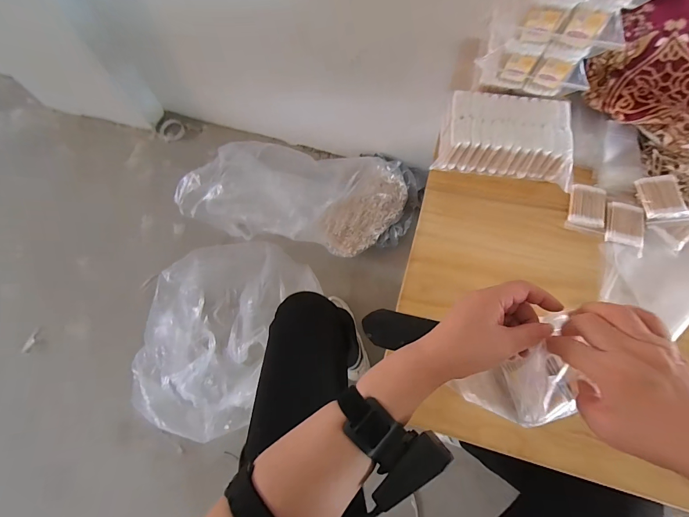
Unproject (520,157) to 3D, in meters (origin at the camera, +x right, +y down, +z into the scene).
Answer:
(0.299, -0.172, 0.566)

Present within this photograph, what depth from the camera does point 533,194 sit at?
60.9 centimetres

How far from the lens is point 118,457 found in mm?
996

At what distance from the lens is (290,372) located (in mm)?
526

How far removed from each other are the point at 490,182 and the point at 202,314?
0.881 meters

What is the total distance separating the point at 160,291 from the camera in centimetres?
94.5

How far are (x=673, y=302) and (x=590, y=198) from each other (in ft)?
0.675

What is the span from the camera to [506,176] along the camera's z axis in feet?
2.034

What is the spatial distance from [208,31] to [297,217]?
0.787 meters

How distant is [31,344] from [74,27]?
100.1 cm

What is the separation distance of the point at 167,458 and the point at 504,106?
3.942 ft

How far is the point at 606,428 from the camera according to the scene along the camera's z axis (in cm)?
28.5

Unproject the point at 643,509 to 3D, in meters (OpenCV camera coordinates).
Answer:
(0.411, 0.345, 0.458)

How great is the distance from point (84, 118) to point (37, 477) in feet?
4.142

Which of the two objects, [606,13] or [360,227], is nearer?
[606,13]

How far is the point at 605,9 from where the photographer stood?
1.466ft

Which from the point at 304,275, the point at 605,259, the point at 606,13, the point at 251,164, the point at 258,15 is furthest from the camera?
the point at 258,15

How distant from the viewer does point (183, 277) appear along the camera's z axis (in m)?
0.972

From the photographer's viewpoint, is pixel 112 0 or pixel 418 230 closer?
pixel 418 230

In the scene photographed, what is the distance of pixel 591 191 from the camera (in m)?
0.585

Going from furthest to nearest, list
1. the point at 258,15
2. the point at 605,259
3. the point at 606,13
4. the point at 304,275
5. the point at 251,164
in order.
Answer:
the point at 258,15 > the point at 304,275 > the point at 251,164 > the point at 605,259 > the point at 606,13

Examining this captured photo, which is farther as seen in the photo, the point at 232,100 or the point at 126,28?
the point at 232,100

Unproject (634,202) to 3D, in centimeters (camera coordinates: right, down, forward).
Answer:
(51.6, -10.0, 59.4)
